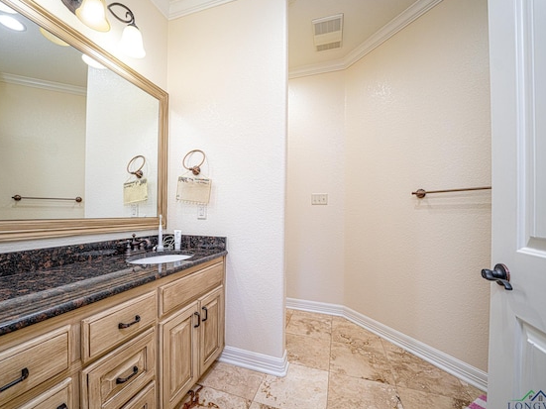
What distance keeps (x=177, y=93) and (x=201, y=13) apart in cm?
64

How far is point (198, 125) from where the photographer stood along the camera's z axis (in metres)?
1.68

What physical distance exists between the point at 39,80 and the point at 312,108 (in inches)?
85.7

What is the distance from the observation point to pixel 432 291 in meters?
1.73

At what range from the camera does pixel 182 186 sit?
1.64 m

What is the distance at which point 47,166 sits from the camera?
1.04 meters

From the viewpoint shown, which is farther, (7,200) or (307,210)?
(307,210)

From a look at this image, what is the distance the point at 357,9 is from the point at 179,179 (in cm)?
194

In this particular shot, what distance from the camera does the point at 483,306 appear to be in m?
1.50

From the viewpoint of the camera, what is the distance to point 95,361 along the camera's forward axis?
0.73 metres

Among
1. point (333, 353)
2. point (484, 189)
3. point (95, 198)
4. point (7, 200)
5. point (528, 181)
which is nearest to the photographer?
point (528, 181)

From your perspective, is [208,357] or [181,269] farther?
[208,357]

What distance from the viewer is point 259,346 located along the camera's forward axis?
5.09 ft

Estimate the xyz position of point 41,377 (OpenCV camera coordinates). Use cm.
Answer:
(-66, 49, 59)

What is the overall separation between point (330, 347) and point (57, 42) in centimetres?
265

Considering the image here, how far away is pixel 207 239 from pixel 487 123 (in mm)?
1958

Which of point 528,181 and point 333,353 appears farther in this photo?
point 333,353

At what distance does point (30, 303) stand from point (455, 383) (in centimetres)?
226

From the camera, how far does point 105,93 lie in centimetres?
130

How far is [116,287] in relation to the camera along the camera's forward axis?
2.55 ft

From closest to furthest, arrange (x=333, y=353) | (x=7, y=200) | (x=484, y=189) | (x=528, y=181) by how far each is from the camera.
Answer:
(x=528, y=181) → (x=7, y=200) → (x=484, y=189) → (x=333, y=353)

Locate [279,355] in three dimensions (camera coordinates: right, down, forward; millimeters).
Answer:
(36, 1019, 1522)

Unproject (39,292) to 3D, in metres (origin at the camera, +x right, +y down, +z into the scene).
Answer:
(-0.79, 0.30, 0.69)
